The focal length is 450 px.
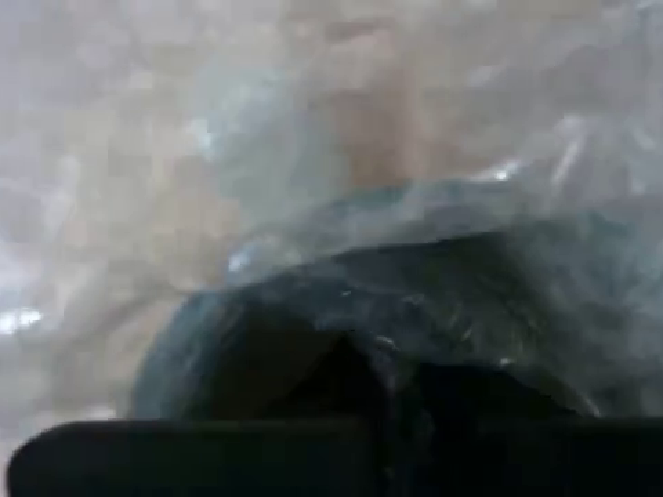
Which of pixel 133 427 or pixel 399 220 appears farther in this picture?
pixel 399 220

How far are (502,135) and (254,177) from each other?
87mm

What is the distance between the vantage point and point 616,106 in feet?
0.481

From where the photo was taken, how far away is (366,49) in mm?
153

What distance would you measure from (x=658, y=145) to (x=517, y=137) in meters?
0.048

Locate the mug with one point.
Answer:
[463, 318]

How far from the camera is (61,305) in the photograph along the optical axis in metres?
0.173

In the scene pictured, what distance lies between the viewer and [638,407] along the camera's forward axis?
0.465ft

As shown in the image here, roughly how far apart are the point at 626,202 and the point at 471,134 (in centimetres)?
5.8

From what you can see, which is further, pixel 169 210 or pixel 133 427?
pixel 169 210

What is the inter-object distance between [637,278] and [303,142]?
12.7 cm

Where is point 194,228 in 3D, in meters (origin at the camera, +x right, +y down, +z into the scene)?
(-0.050, -0.007, 0.165)

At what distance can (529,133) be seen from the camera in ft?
0.493

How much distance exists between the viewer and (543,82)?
14.8 centimetres

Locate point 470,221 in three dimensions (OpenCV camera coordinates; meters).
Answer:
(0.049, -0.009, 0.155)

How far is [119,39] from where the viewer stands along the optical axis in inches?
6.34

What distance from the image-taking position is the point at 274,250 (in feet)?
0.527
